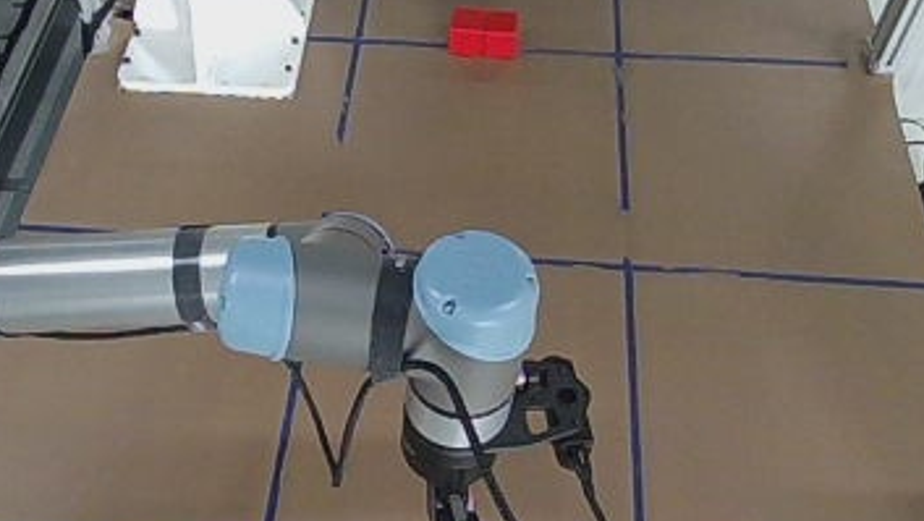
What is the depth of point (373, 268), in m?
0.59
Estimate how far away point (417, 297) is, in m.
0.58
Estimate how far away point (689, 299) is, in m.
1.21
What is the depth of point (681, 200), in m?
1.30
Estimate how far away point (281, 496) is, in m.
1.06
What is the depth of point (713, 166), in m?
1.34
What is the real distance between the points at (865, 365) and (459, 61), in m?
0.71
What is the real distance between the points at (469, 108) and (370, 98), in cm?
14.6
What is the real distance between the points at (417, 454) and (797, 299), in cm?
69.9
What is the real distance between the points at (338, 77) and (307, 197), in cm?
23.5
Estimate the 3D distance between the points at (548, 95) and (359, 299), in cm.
90.0
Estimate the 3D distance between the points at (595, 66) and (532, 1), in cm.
17.3
